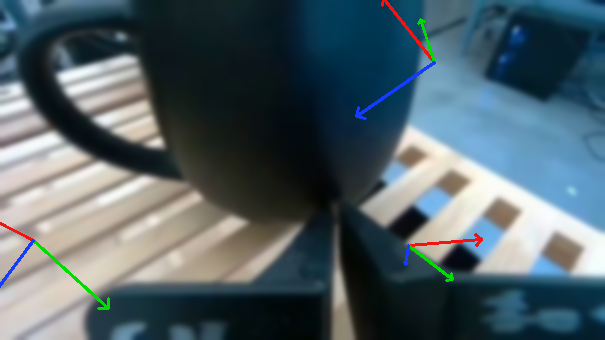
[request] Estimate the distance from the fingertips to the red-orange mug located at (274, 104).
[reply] 48mm
